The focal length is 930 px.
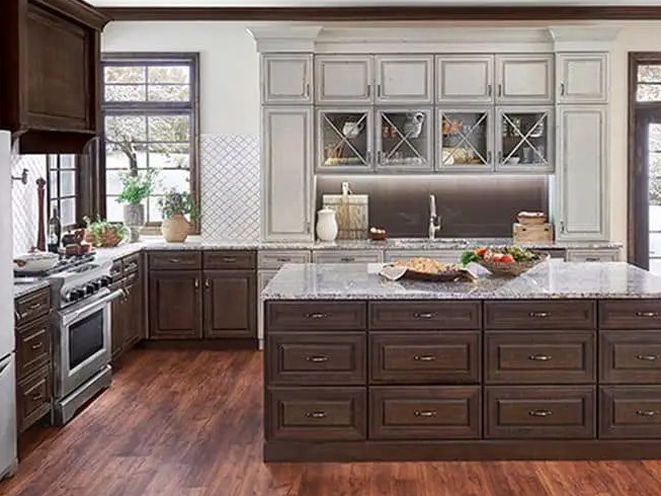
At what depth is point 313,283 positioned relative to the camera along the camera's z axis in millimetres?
4764

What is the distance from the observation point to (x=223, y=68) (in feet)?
26.0

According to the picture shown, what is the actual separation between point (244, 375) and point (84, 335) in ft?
4.35

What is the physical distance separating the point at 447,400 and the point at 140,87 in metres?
4.68

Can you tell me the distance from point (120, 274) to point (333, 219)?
6.02 ft

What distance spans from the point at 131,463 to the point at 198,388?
5.25ft

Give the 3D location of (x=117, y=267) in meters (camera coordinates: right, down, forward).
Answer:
(-1.52, 0.14, 6.69)

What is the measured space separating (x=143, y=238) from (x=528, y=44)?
3.60 m

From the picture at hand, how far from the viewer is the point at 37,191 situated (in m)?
6.60

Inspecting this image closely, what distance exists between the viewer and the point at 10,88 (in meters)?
4.66

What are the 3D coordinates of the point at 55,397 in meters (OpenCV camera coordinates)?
(-1.52, 0.83, 5.20)

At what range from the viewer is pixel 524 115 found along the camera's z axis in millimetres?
7523

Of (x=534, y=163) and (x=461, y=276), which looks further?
(x=534, y=163)

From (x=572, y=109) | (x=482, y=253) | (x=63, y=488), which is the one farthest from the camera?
(x=572, y=109)

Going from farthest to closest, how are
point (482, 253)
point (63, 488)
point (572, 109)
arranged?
point (572, 109) → point (482, 253) → point (63, 488)

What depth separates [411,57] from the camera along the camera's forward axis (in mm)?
7448

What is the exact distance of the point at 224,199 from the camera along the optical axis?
312 inches

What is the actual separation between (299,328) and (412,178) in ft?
12.3

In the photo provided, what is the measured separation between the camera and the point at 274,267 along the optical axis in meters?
7.36

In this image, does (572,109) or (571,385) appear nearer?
(571,385)

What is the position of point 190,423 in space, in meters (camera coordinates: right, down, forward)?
(-0.79, 0.99, 5.27)

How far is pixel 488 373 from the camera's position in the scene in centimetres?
444

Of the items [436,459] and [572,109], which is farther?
[572,109]
